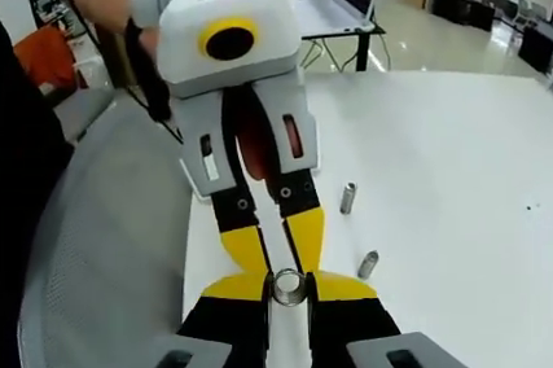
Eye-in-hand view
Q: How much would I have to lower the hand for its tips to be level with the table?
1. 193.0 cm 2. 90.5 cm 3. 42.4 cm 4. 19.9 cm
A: 4.
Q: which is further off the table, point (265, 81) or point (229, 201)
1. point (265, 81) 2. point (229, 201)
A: 1.
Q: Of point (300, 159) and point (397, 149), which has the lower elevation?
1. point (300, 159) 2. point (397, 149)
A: 2.
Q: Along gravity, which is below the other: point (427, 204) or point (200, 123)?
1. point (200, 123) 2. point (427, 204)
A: 2.
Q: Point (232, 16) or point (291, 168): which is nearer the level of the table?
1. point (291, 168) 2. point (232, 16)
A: 1.
